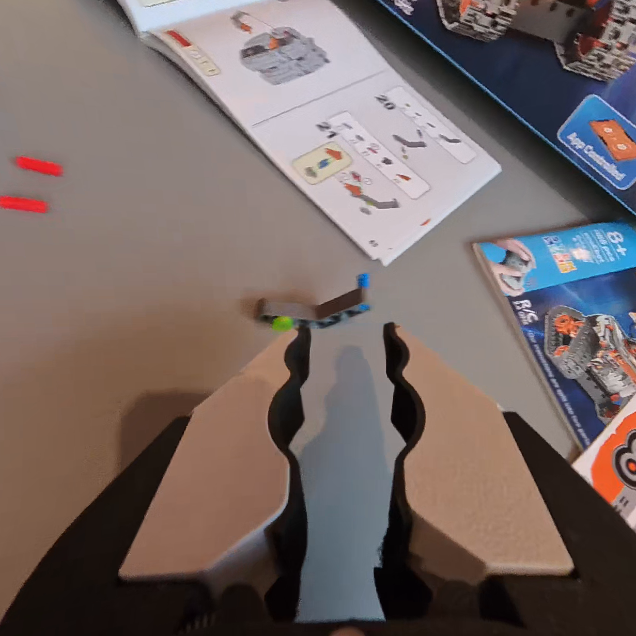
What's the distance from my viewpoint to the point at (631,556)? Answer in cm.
5.7 centimetres
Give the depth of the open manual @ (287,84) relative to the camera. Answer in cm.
25.8 centimetres
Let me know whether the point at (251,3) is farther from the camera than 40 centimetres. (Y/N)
N
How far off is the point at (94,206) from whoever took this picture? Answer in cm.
20.0 centimetres
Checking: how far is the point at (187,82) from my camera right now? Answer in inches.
9.9 inches
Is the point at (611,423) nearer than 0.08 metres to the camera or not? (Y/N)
N
